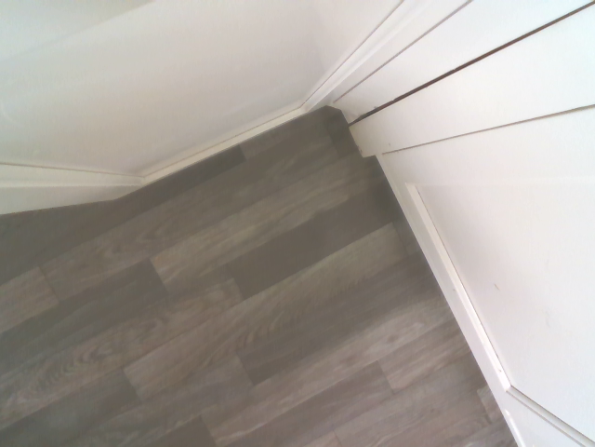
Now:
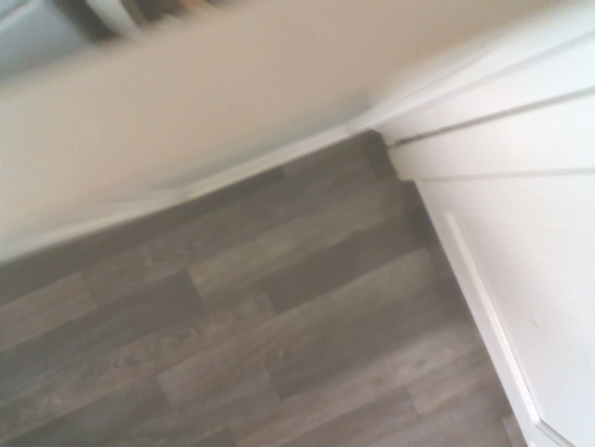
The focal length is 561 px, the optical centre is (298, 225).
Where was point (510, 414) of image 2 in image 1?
[484, 384]
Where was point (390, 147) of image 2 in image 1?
[350, 124]
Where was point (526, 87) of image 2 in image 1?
[468, 40]
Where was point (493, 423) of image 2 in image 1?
[467, 394]
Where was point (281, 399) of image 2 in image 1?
[253, 384]
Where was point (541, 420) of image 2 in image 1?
[512, 386]
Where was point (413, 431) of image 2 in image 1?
[388, 408]
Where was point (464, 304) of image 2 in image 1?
[432, 277]
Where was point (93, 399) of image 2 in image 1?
[59, 397]
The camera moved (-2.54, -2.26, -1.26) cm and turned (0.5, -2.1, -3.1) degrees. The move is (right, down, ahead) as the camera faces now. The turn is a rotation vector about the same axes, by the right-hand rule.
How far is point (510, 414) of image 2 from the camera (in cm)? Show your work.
Match in image 1: (484, 384)
Lens distortion: small
With the camera's turn undone = (484, 384) rotated by (-0.5, 2.1, 3.1) degrees = (498, 402)
Shift in x = 498 - 510 = -12 px
Pixels from centre = 498 - 298 = 200 px
Depth = (focal length * move right - pixels from centre * move ahead) / shift = (561 * (-2.54) - 200 * (-1.26)) / (-12) = (-1424.94 - (-252)) / (-12) = -1172.94 / (-12) = 97.7 cm
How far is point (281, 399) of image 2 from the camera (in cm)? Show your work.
Match in image 1: (253, 384)
Lens distortion: small
With the camera's turn undone = (253, 384) rotated by (-0.5, 2.1, 3.1) degrees = (265, 387)
Shift in x = 265 - 281 = -16 px
Pixels from centre = 265 - 298 = -33 px
Depth = (focal length * move right - pixels from centre * move ahead) / shift = (561 * (-2.54) - (-33) * (-1.26)) / (-16) = (-1424.94 - 41.58) / (-16) = -1466.52 / (-16) = 91.7 cm
